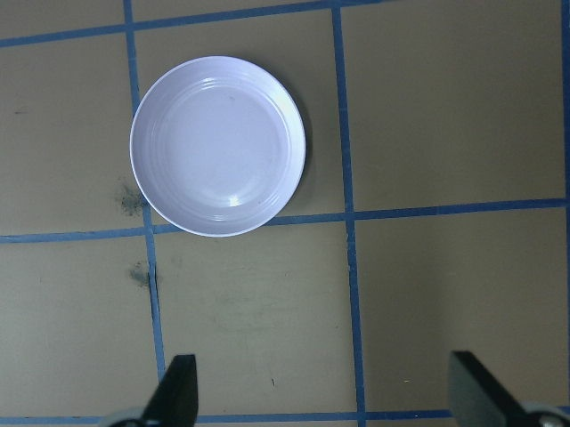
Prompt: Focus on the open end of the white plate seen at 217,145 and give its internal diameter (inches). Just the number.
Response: 7.4

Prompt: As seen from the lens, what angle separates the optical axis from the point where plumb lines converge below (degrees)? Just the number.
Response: 7

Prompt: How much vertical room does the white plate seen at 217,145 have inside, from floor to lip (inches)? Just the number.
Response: 0.9

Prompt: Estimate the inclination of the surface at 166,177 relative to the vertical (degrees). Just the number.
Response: 67

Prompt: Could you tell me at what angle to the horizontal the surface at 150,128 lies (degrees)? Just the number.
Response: 37

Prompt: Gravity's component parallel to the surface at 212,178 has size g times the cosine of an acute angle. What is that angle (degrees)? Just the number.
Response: 89

